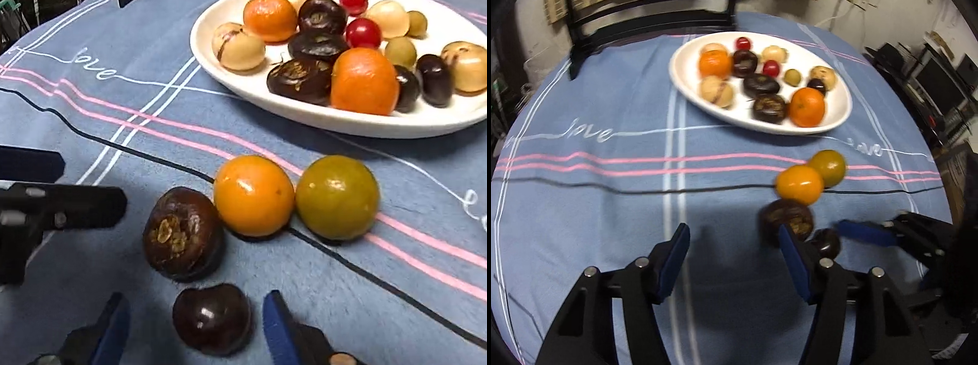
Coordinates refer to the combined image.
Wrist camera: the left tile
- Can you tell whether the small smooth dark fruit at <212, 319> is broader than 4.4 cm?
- No
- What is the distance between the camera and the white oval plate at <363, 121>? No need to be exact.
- 14 cm
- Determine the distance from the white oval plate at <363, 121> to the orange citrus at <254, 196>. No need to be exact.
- 7 cm
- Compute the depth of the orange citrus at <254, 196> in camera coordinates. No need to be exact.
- 14 cm
